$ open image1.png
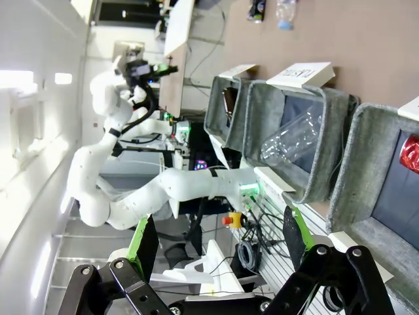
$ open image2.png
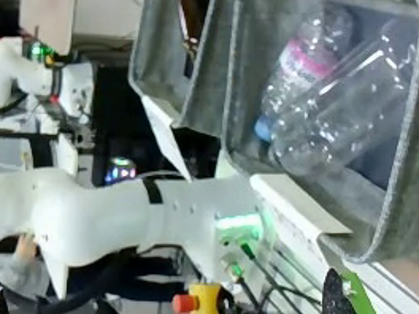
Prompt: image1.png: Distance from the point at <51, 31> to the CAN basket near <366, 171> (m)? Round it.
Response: Approximately 4.1m.

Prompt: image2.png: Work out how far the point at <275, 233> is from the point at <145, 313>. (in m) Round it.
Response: Approximately 2.4m.

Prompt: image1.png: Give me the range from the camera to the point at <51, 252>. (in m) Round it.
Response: Approximately 3.0m.

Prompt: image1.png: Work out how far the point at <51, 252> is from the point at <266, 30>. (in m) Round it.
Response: Approximately 4.0m.

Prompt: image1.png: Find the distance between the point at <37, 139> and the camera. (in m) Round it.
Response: Approximately 2.7m.

